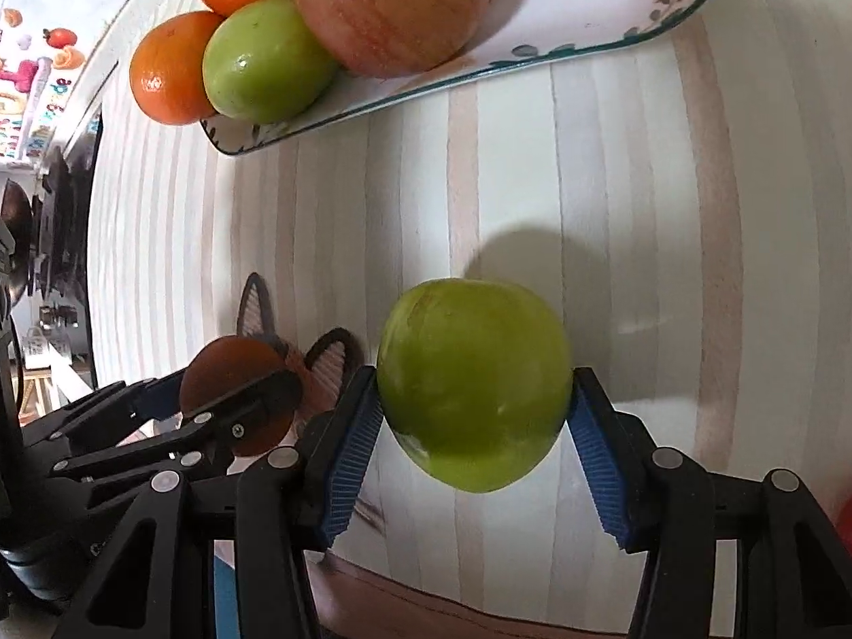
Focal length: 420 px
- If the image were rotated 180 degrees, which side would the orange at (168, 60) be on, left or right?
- right
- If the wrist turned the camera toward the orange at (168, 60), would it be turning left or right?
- left
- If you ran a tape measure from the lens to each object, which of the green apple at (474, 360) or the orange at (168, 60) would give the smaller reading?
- the green apple
